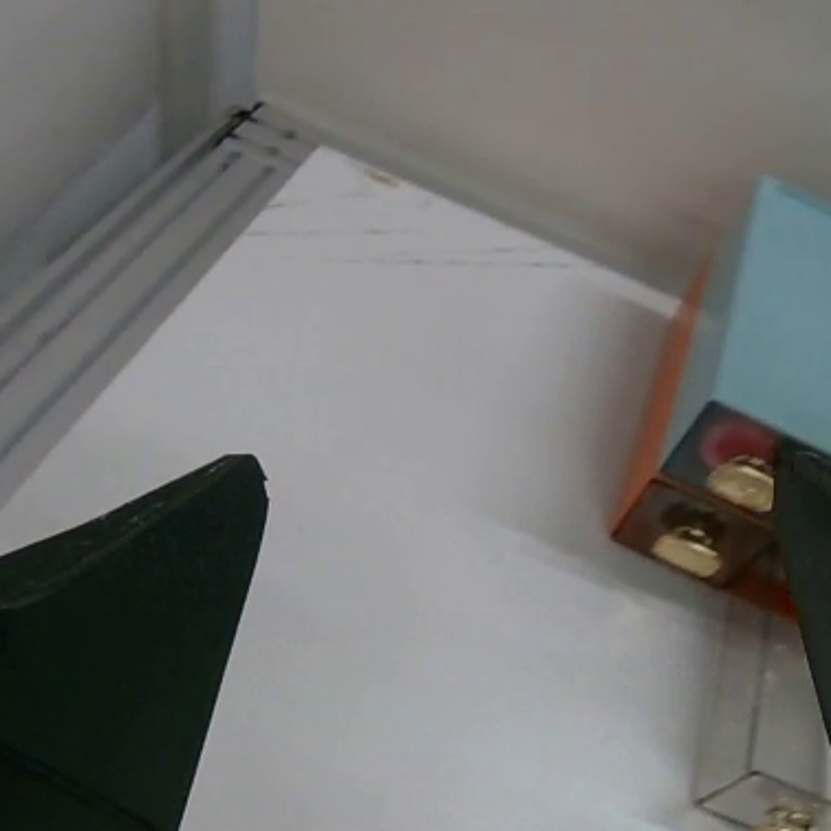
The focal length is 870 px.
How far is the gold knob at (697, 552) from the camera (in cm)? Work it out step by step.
True span ≈ 3.9 cm
Endpoints: (661, 534), (722, 564)
Span in the image = sqrt((722 - 661)^2 + (564 - 534)^2) = 68 px
Depth = focal length * true span / span in the image = 870 * 3.9 / 68 = 49.9 cm
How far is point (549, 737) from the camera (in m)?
0.449
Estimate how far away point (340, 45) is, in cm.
67.7
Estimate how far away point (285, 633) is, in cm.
44.0
